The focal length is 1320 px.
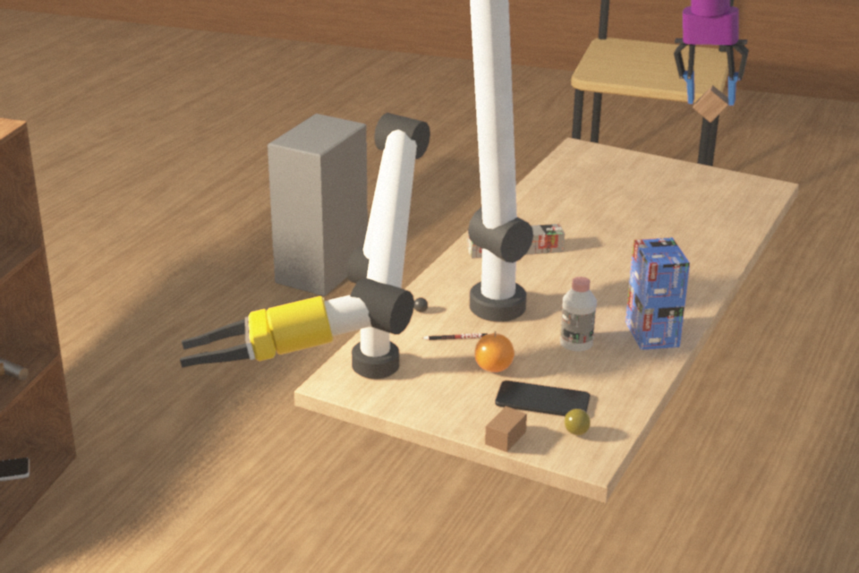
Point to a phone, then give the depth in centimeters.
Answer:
(540, 397), 207.1 centimeters

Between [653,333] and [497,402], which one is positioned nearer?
[497,402]

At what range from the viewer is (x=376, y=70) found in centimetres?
525.5

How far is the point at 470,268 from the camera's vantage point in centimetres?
245.4

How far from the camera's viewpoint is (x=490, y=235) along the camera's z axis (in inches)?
87.32

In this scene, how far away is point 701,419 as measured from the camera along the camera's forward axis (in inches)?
125.48

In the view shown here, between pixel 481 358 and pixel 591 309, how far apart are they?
0.204 meters

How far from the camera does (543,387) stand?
2097mm

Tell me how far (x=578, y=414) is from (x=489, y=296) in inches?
14.64

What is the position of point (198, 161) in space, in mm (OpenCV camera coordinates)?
(-783, -422, 4469)

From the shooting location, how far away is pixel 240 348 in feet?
5.406

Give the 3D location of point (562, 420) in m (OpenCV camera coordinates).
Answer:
(0.205, 0.206, 2.033)

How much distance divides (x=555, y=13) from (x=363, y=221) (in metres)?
1.785

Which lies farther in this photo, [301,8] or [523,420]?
[301,8]

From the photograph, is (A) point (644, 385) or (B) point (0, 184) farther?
(B) point (0, 184)

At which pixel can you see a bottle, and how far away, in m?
(578, 316), 2.174 m

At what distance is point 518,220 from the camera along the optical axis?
7.258ft

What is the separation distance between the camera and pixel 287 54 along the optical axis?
540.8cm

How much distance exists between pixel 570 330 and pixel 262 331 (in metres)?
0.695
